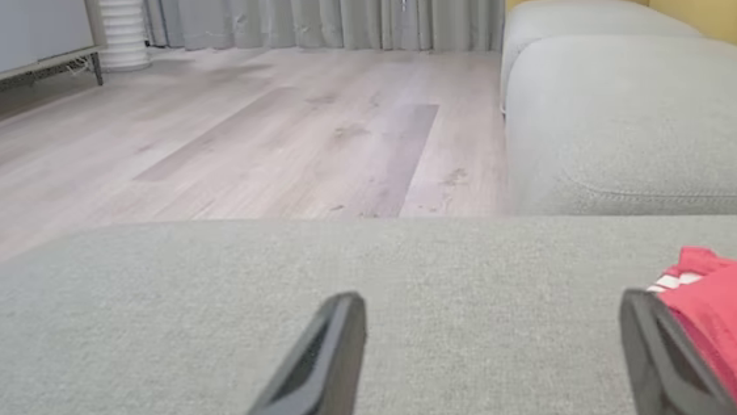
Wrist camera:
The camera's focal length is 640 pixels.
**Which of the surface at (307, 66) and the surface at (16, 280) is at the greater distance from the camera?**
The surface at (307, 66).

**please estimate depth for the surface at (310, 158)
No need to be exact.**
1.9 meters.

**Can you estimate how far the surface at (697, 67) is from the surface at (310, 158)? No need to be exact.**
1.1 meters.

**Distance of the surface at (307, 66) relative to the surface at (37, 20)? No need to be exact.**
1.1 meters.

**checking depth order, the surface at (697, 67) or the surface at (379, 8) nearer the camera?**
The surface at (697, 67).

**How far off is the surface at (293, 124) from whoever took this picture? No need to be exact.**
2.3 meters.

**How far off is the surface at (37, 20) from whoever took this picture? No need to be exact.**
2.6 meters.

